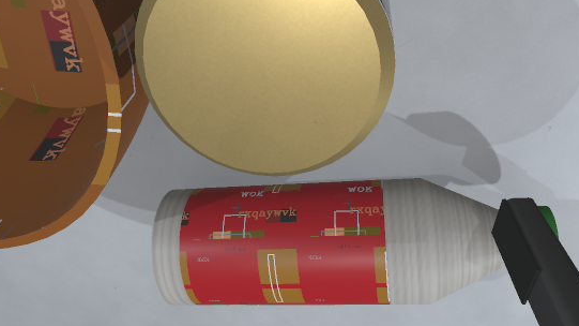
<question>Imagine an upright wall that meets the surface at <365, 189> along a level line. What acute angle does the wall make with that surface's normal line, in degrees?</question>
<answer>83°</answer>
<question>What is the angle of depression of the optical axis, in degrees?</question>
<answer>55°</answer>
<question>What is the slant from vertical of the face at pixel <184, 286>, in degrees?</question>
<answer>88°</answer>
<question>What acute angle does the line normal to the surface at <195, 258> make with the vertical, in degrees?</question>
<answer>30°</answer>
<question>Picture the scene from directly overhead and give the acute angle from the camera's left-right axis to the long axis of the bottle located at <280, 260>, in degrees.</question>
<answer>8°</answer>
